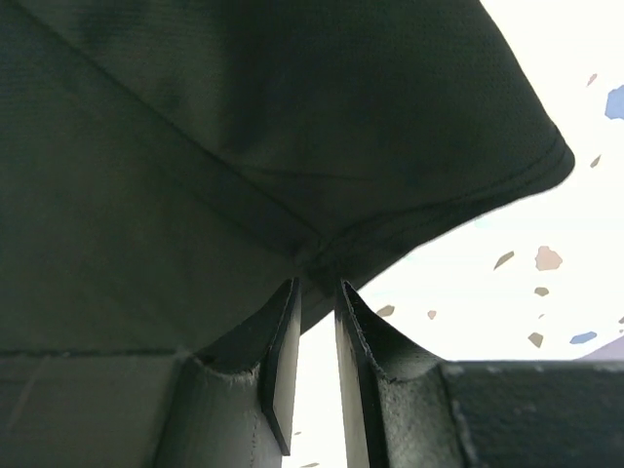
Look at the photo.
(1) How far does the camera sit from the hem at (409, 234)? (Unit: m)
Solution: Roughly 0.15 metres.
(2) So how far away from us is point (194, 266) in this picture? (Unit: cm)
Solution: Somewhere near 16 centimetres.
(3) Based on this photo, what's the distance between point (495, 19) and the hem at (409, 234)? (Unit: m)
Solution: roughly 0.08 metres
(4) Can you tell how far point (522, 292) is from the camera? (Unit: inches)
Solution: Looks like 8 inches.
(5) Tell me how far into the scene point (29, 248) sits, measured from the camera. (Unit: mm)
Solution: It's roughly 149 millimetres from the lens.
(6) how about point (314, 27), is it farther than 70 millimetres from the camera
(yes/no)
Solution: yes
